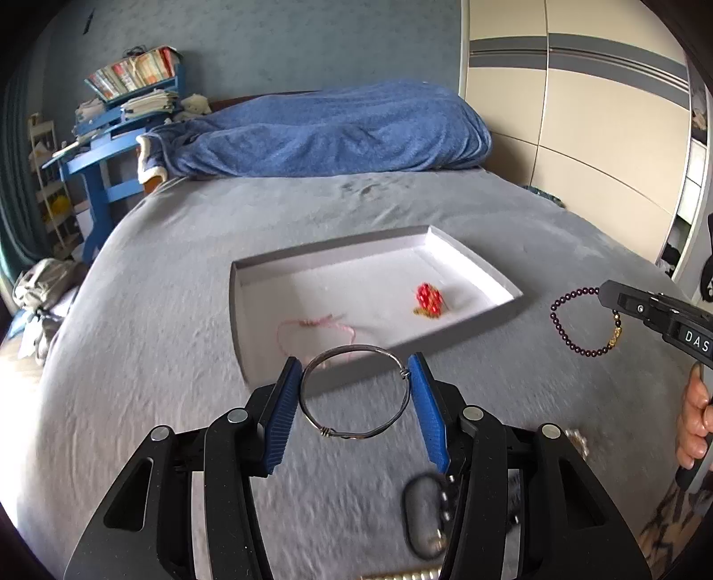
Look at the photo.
Find the distance between pixel 372,223 and the blue blanket @ 330,130. I need it in millimeters. Number only. Answer: 600
Next: depth of pixel 339,241 minus depth of pixel 390,328. I need it in millimeters. Number only. Answer: 81
From the camera, how far is the blue blanket @ 330,130? I need it in millimeters. Number only. Answer: 864
What's the distance to pixel 370,401 from the camera position? I need it in millimeters. Number only. Answer: 208
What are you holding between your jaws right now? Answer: I'm holding a thin, dark metallic ring-shaped bangle.
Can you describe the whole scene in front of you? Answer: I'm over a bed with a grey cover, where a shallow white tray holds a pink cord and a red beaded item. Other jewellery lies on the bed or is held by a second gripper on the right. Behind are a rumpled blue blanket, a blue desk with books and a cream wardrobe.
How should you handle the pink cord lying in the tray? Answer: Pinch it gently and lift it slowly so the thin cord doesn't tangle or snag.
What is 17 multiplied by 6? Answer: It's 102.
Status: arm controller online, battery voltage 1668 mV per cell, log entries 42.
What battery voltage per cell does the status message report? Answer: The status message reports 1668 mV per cell.
